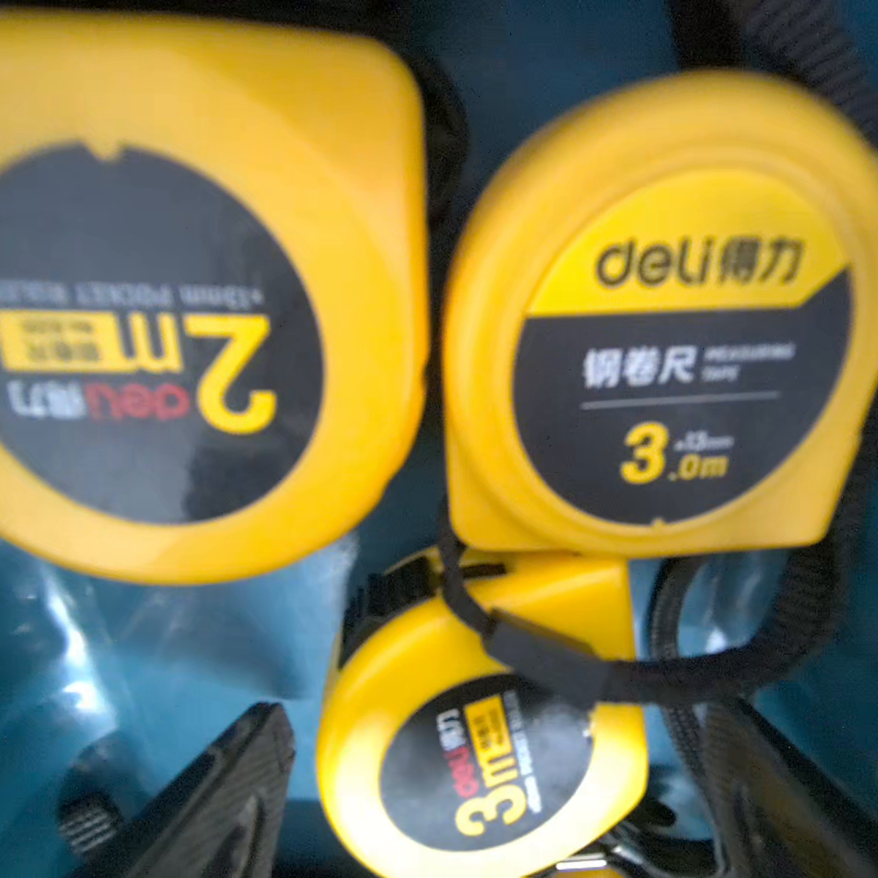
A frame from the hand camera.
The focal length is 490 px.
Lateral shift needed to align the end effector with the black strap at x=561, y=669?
right by 0.4 in

